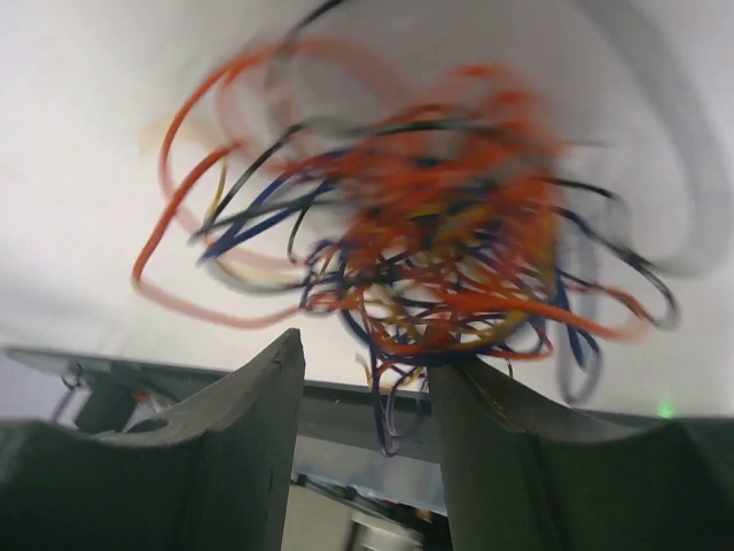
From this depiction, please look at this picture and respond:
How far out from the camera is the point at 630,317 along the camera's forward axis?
0.147 meters

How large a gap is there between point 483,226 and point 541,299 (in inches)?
1.18

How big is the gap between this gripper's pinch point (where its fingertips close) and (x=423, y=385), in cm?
13.3

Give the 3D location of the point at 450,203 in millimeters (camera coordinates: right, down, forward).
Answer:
(21, -20, 113)

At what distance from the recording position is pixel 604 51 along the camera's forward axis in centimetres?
8.1

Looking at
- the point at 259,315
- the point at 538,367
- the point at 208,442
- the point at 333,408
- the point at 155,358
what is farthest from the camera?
the point at 155,358

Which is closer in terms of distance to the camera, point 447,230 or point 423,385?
point 447,230

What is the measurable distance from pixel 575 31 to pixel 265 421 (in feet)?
0.314

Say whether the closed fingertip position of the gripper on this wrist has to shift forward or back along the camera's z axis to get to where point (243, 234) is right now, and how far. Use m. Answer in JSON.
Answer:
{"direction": "forward", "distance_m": 0.026}

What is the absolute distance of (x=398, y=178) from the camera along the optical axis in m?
0.117

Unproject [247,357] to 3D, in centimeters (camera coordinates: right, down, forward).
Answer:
(-8.9, 5.5, 32.7)

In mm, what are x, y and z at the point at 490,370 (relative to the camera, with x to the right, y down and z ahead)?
(28, 21, 104)

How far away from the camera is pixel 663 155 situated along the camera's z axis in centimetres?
9.5

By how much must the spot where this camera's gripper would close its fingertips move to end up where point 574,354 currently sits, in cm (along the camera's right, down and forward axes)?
(8.3, 1.1, 2.8)

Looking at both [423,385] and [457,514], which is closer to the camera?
[457,514]

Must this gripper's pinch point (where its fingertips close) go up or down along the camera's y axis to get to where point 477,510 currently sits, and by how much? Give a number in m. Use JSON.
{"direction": "down", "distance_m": 0.025}

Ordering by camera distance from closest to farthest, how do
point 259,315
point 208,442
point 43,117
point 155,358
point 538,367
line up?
point 208,442
point 43,117
point 538,367
point 259,315
point 155,358

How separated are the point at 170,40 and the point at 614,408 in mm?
227

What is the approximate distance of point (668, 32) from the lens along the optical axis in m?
0.076

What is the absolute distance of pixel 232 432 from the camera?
72 mm

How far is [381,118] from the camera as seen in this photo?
10.9 cm

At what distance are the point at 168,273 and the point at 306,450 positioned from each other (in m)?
0.443

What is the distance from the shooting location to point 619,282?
0.134 metres

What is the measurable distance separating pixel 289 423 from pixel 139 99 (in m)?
0.102

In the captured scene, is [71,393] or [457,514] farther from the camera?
[71,393]

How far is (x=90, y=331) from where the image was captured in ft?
1.351

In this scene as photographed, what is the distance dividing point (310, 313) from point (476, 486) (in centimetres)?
14.9
